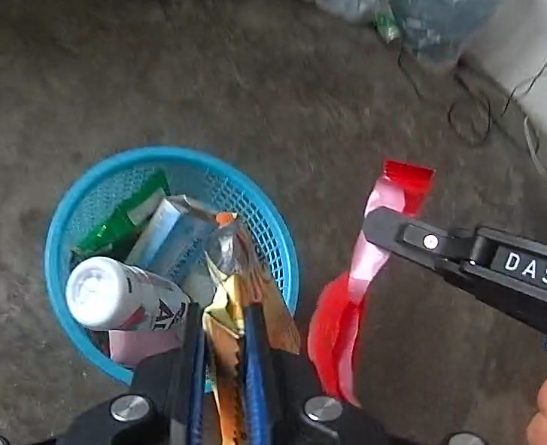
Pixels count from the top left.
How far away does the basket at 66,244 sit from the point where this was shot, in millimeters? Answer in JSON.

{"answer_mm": 402}

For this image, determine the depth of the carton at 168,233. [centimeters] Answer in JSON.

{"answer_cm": 47.0}

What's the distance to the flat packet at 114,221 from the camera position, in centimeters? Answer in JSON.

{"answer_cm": 45.1}

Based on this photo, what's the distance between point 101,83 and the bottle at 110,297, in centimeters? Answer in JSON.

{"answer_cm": 47.9}

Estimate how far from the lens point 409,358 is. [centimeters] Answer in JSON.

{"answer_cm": 74.8}

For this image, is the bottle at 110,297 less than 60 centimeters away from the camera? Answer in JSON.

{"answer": true}

